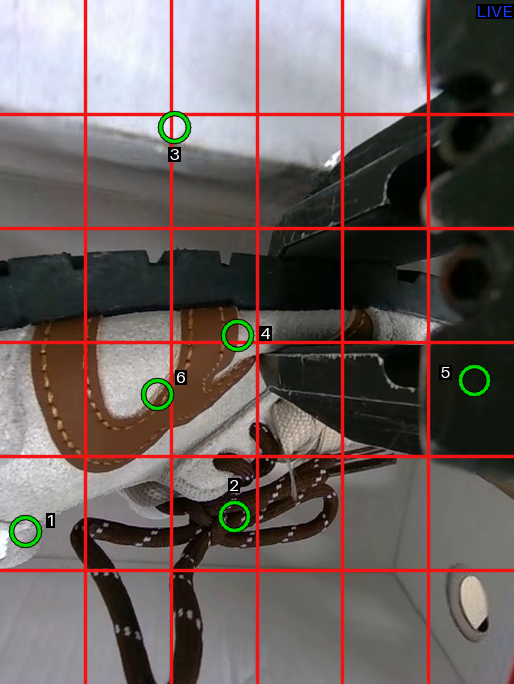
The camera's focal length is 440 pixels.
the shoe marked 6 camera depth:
0.082 meters
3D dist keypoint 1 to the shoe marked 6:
0.040 meters
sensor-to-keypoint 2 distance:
0.127 meters
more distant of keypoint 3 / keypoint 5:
keypoint 3
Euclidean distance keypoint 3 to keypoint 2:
0.101 meters
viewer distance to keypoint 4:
0.082 meters
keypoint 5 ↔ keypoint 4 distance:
0.043 meters
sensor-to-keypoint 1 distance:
0.087 meters
